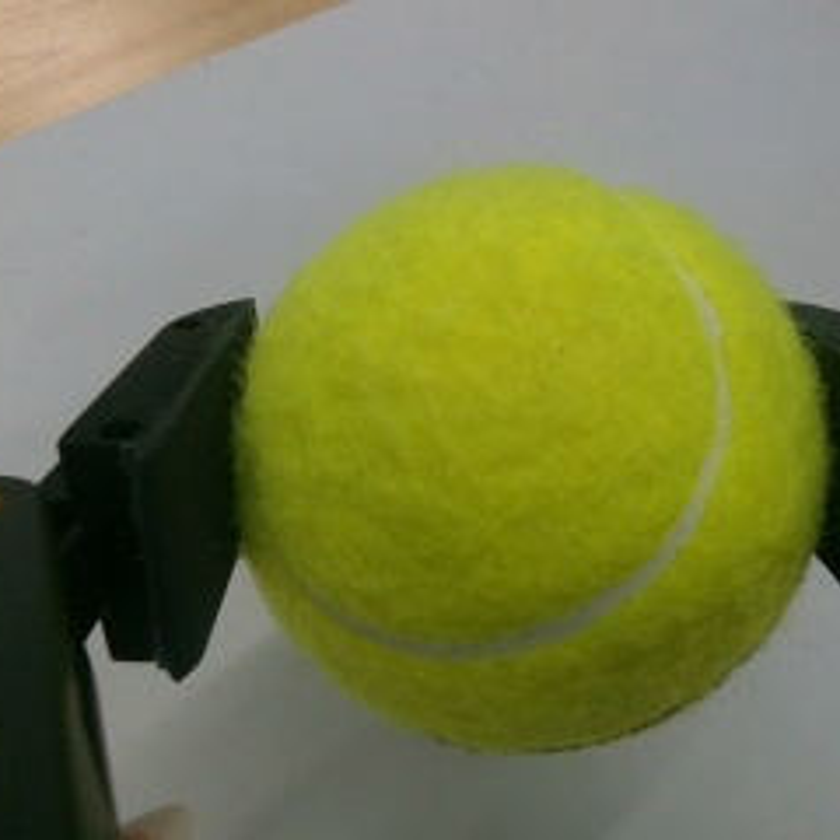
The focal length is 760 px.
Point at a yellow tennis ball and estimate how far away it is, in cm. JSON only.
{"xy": [533, 432], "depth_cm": 7.2}
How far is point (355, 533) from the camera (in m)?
0.08
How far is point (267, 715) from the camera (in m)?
0.14
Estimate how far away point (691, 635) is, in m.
0.07
